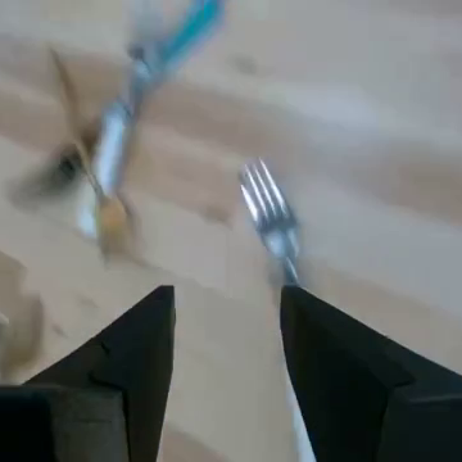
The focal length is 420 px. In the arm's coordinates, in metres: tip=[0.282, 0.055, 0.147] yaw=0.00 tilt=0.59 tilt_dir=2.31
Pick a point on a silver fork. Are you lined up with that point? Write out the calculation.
Silver fork: pixel (272, 222)
Going straight down, the gripper lands at: (315, 279)
Offset right in the picture: about -0.026 m
Offset up in the picture: about 0.035 m
Picture right, in the arm's axes = (cos(yaw), sin(yaw)) = (cos(0.00), sin(0.00)) = (1.000, 0.000)
Picture up, in the arm's axes = (-sin(yaw), cos(yaw)) = (0.000, 1.000)
Move = offset right * picture right + offset up * picture up = -0.026 * (1.000, 0.000) + 0.035 * (0.000, 1.000) = (-0.026, 0.035) m
New position = tip + move = (0.282, 0.055) + (-0.026, 0.035) = (0.256, 0.090) m
Length of the move = sqrt((-0.026)^2 + 0.035^2) = 0.044 m
Lined up (within 0.02 m)? 0.044 >= 0.02, so no
